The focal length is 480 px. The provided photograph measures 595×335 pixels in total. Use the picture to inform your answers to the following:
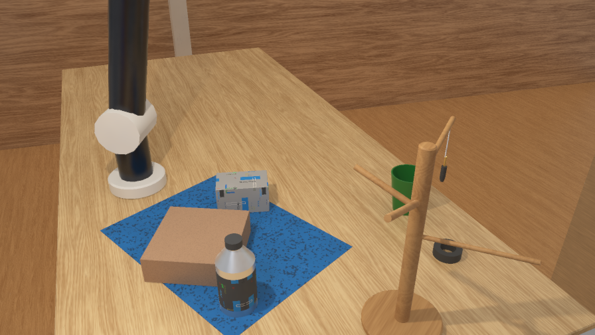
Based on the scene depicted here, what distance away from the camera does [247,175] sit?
3.741 feet

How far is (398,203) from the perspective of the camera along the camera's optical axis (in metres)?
1.104

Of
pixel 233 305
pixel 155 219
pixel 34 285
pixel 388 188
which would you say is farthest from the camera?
pixel 34 285

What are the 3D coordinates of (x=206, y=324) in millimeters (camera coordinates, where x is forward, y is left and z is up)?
(834, 159, -273)

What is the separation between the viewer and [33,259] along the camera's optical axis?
2131 millimetres

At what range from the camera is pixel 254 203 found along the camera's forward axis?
3.654 ft

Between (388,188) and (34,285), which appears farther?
(34,285)

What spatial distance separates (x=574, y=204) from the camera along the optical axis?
8.238 feet

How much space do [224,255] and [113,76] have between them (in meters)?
0.513

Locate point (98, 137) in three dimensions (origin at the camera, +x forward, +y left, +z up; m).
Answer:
(1.106, 0.461, 0.069)

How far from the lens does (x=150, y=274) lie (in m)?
0.912

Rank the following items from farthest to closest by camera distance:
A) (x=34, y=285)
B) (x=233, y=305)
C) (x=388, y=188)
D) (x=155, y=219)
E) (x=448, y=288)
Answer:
(x=34, y=285) → (x=155, y=219) → (x=448, y=288) → (x=233, y=305) → (x=388, y=188)

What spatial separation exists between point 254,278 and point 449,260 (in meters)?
0.408

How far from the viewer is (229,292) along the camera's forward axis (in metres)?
0.817

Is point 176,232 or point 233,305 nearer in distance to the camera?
point 233,305

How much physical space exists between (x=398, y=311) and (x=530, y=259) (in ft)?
0.818

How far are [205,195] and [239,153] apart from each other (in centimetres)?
22.8

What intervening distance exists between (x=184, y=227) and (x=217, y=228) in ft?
0.226

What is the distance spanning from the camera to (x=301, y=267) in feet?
3.147

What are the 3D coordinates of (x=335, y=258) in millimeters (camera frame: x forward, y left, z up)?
(982, -79, -188)

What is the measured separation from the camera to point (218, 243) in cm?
93.5

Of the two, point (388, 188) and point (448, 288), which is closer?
point (388, 188)

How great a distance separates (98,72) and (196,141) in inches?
33.04
